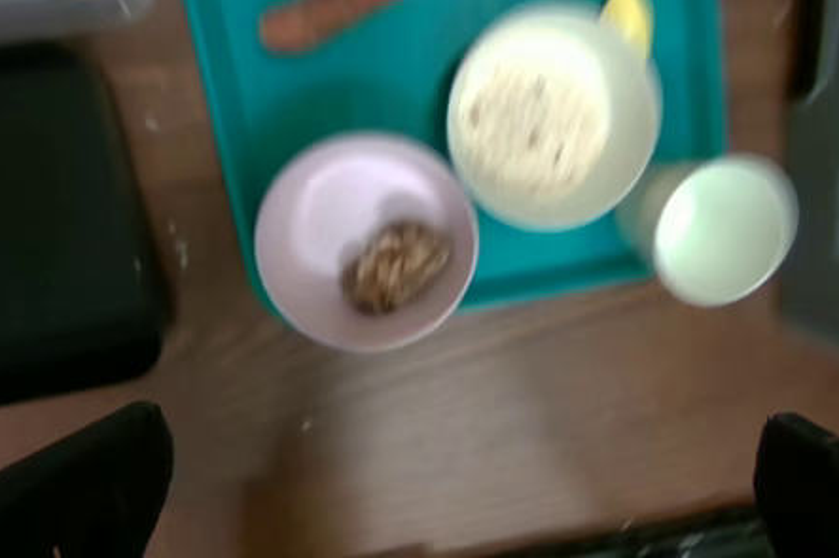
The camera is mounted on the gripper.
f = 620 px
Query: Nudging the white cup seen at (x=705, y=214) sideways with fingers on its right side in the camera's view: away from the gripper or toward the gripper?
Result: toward the gripper
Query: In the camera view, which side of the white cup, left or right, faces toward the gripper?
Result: left
